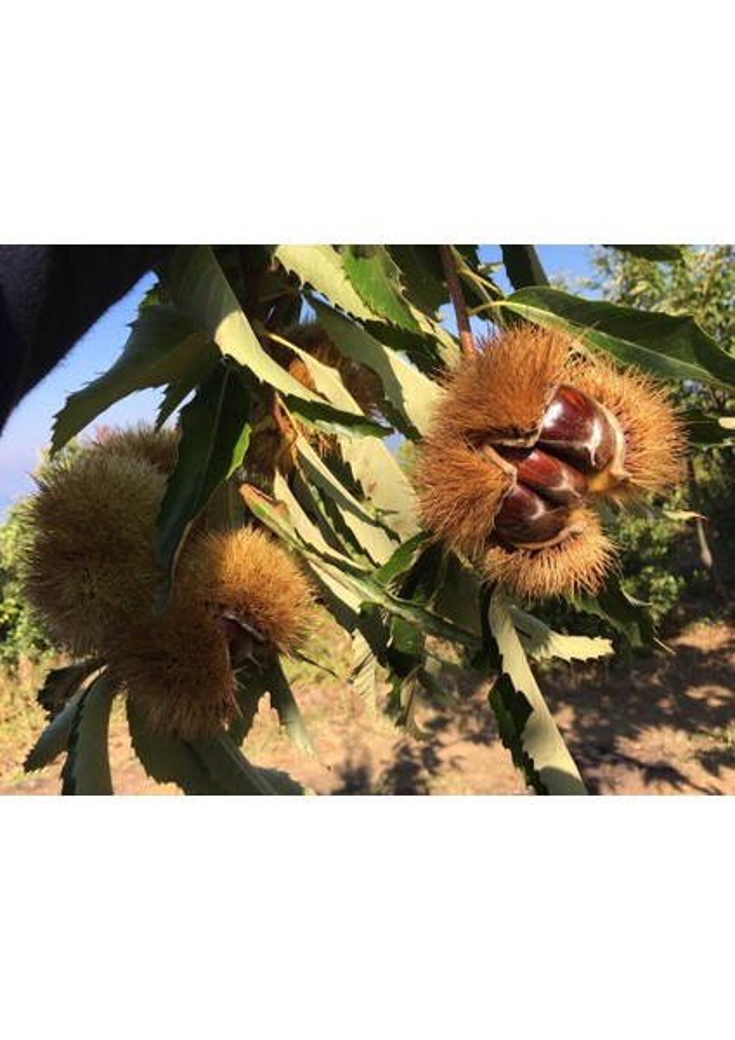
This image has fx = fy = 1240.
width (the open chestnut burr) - 74 millimeters.
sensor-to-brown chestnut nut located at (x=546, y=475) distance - 374 millimeters.
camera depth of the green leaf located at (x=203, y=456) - 435 millimeters.
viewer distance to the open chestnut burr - 375 millimeters.
